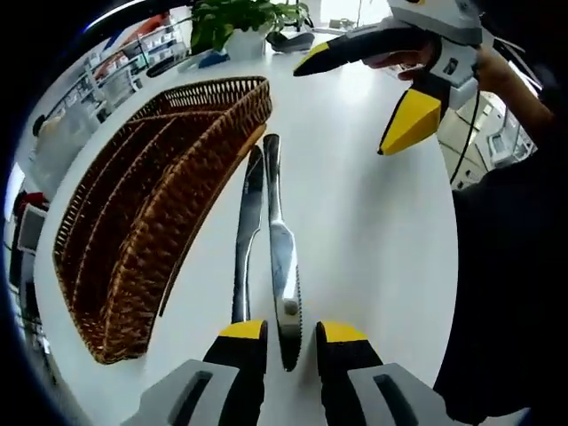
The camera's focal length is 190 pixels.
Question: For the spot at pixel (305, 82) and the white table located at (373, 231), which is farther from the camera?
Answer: The spot at pixel (305, 82).

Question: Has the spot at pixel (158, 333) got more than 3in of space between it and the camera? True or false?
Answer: True.

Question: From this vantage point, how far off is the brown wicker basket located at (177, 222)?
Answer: 5in.

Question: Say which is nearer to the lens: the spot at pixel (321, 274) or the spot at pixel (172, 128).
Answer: The spot at pixel (321, 274).

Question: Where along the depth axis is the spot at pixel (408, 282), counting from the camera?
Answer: 5in.

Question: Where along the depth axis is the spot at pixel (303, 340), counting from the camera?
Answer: 5in.

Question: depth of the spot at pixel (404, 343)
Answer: 4in.

